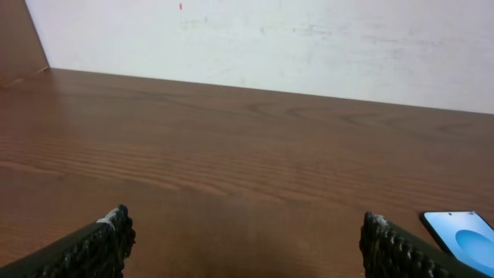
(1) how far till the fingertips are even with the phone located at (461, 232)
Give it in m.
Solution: 0.140 meters.
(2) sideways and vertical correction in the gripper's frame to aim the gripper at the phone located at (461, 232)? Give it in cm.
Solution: Right by 24.6 centimeters and down by 15.1 centimeters.
